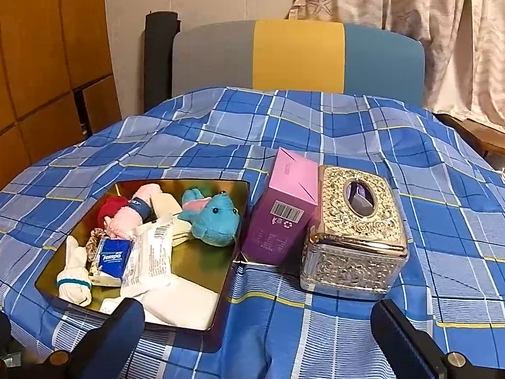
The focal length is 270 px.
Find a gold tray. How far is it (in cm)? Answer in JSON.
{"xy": [198, 262], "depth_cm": 38.3}
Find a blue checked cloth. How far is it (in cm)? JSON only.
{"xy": [479, 266], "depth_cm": 36.0}
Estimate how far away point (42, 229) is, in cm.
45.1
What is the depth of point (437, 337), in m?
0.27
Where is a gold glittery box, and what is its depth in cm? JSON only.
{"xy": [356, 252], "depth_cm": 27.6}
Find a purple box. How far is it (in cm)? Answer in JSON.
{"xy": [285, 210], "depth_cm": 30.7}
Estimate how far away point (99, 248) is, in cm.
36.0
